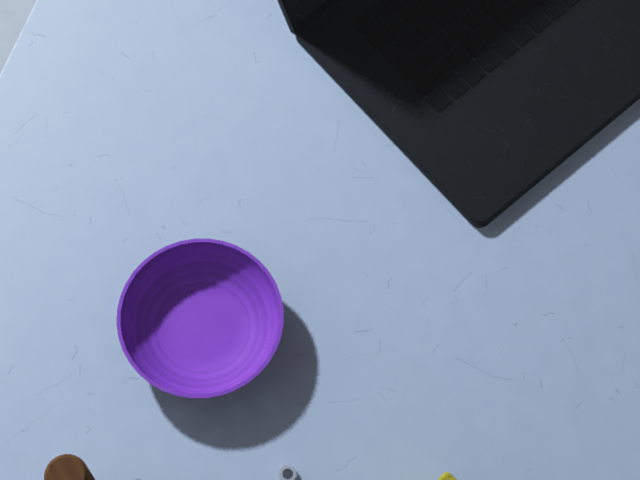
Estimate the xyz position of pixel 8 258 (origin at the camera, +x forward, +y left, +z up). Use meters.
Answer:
(1.321, 0.255, -0.015)

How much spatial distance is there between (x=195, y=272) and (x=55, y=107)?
0.195m

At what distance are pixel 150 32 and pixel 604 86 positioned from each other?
391 millimetres

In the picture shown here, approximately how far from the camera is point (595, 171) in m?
1.349

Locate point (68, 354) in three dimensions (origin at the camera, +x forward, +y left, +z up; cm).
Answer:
(129.3, 20.1, -9.2)

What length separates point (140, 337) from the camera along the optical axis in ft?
4.217

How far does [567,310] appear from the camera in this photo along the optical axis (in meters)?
1.307

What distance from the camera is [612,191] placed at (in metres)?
1.343

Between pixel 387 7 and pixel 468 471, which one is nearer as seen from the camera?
pixel 468 471

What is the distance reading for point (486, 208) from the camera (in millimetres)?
1325

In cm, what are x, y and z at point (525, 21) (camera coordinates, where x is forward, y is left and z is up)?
(138.3, -17.6, 18.7)

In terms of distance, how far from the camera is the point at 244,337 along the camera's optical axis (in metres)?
1.294

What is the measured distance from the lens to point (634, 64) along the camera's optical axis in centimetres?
137.0

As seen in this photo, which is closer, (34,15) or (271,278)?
(271,278)

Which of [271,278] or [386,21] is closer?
[271,278]

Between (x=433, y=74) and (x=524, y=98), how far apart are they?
7.9 cm

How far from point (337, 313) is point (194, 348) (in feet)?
0.389

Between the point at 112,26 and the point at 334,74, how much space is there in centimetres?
19.8

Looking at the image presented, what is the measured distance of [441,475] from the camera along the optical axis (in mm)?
1234

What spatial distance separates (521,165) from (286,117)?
7.94 inches

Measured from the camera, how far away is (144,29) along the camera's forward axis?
4.570 ft
